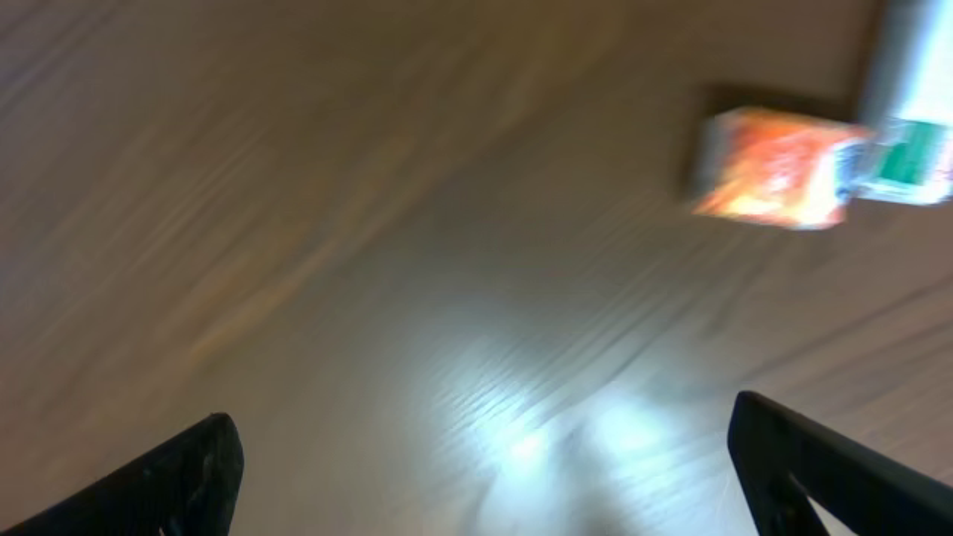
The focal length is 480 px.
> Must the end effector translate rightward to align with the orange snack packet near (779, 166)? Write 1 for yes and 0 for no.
1
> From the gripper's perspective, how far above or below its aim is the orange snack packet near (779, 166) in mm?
Jog 13mm up.
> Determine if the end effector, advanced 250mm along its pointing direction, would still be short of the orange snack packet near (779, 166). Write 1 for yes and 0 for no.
0
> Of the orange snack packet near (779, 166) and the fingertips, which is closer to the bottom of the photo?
The fingertips are closer to the bottom edge than the orange snack packet near (779, 166).
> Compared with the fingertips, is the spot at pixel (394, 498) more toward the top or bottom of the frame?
The spot at pixel (394, 498) is closer to the bottom edge than the fingertips.
